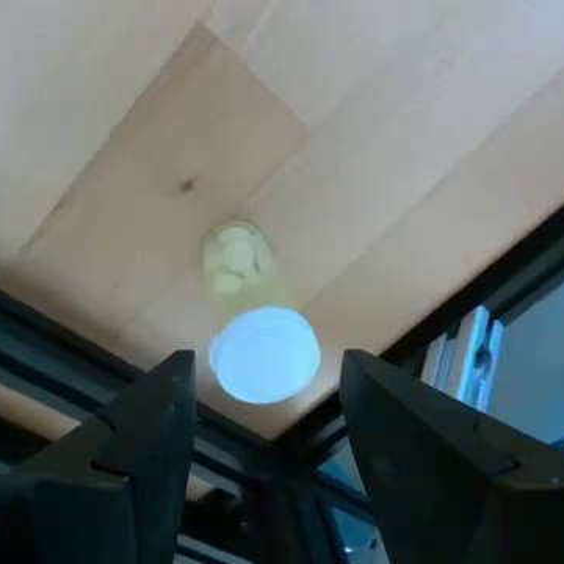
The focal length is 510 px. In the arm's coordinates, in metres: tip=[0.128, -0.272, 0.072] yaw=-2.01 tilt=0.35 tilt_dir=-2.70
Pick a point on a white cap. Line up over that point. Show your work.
White cap: pixel (263, 350)
Going straight down, the gripper lands at: (237, 331)
Offset right in the image: about 0.007 m
Offset up in the image: about -0.006 m
Image right, in the arm's axes = (cos(yaw), sin(yaw)) = (cos(-2.01), sin(-2.01)) = (-0.425, -0.905)
Image up, in the arm's axes = (-sin(yaw), cos(yaw)) = (0.905, -0.425)
Move = offset right * image right + offset up * image up = 0.007 * (-0.425, -0.905) + (-0.006) * (0.905, -0.425) = (-0.008, -0.004) m
Target = tip + move = (0.128, -0.272) + (-0.008, -0.004) = (0.120, -0.276) m
Length of the move = sqrt((-0.008)^2 + (-0.004)^2) = 0.009 m
Already lined up (within 0.02 m)? 0.009 < 0.02, so yes
